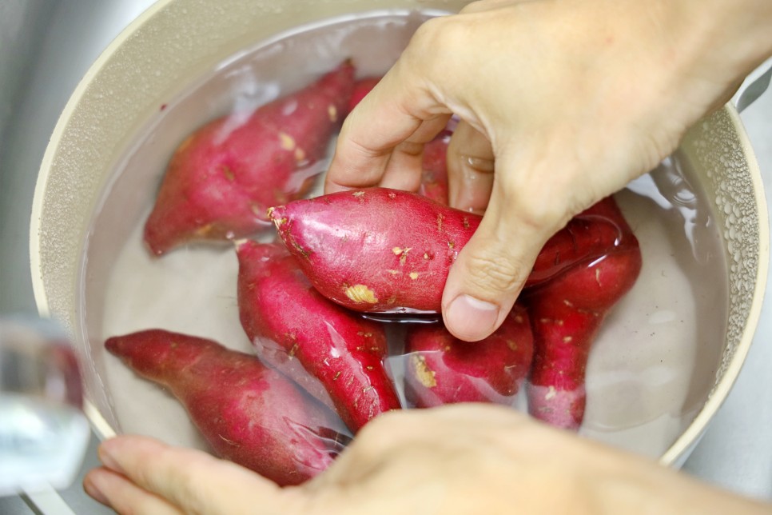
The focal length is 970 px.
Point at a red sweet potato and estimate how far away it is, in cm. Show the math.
Position in the image: (407, 245)
Edge pixels: (283, 241), (611, 245)
Apparent size = sqrt((611 - 283)^2 + (245 - 241)^2) = 328 px
Physical size: about 11.8 cm
Distance = focal length * physical size / apparent size = 970 * 11.8 / 328 = 34.9 cm
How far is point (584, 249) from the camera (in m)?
0.372
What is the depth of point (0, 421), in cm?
32.0
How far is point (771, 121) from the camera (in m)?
0.466
